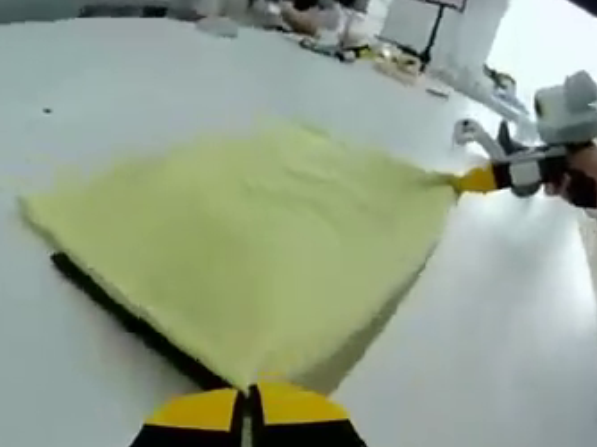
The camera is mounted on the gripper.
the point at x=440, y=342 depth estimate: 0.232 m
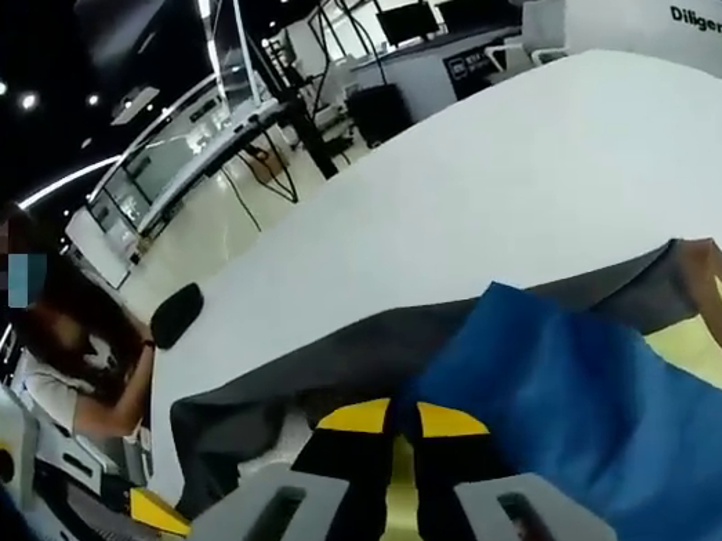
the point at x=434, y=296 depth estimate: 0.168 m
